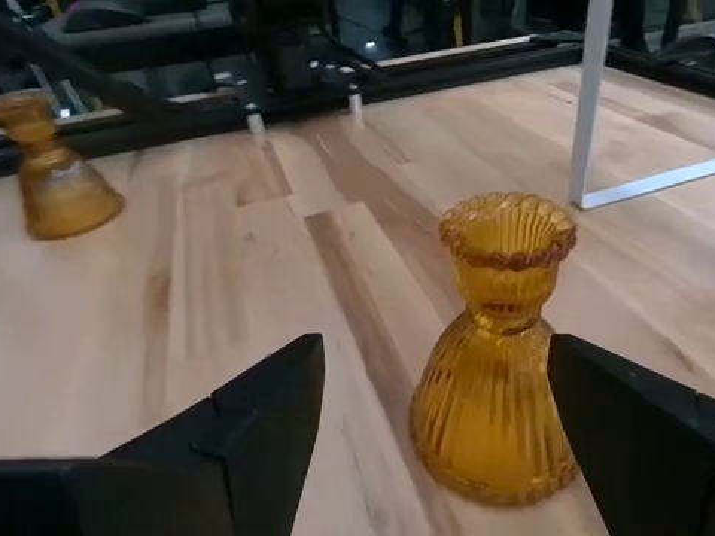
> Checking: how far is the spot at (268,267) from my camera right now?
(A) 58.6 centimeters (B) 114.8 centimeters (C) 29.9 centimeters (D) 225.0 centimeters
(C)
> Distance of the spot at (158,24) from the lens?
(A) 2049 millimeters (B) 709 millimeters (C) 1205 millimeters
(B)
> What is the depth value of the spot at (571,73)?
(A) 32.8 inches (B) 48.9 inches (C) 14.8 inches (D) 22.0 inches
(D)
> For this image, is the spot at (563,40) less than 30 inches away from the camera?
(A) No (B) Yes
(B)
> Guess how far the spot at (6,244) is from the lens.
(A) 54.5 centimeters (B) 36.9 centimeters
(B)
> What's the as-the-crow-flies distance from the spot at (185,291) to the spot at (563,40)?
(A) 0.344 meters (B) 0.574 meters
(B)
